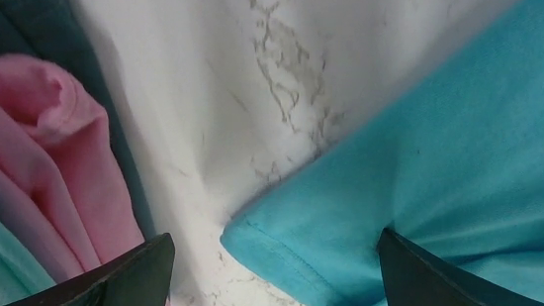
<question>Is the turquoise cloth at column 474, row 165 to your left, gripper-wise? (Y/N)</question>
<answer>N</answer>
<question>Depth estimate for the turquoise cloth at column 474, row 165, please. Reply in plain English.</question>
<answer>Measured from the camera, the turquoise cloth at column 474, row 165 is 4.5 in away.</answer>
